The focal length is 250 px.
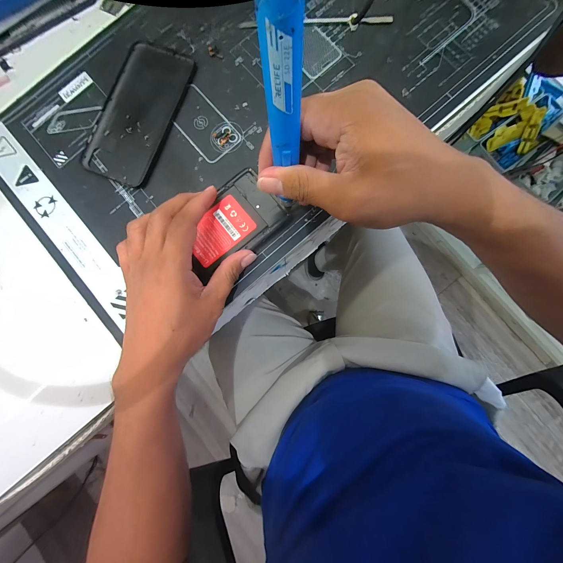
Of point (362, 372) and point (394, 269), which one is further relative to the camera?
point (394, 269)

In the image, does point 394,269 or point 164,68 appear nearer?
point 164,68

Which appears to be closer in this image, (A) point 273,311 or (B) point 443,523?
(B) point 443,523

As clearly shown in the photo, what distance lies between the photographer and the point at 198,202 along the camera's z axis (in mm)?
225

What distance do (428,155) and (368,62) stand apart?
207 mm

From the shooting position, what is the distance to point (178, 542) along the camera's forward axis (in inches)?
9.44

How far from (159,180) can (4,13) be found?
26.3cm

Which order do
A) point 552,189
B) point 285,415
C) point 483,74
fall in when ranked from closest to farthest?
point 483,74 < point 285,415 < point 552,189

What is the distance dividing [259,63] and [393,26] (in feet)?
0.506

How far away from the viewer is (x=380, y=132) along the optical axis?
0.145m

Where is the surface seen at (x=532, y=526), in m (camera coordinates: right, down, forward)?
(0.140, 0.136, 0.141)

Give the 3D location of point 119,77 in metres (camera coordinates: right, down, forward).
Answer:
(-0.181, -0.228, 0.283)

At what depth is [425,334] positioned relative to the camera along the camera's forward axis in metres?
0.403

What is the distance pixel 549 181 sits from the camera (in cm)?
67.2

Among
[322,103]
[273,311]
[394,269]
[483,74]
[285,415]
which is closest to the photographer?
[322,103]

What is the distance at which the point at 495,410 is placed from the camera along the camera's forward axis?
369 millimetres

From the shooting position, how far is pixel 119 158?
27.7 centimetres

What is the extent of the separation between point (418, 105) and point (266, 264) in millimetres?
235

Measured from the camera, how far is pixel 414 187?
0.496 feet

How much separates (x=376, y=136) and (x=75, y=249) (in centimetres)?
30.5

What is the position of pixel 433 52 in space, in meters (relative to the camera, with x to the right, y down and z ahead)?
(0.166, -0.250, 0.277)

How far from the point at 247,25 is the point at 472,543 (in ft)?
1.602

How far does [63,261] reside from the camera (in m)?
0.271
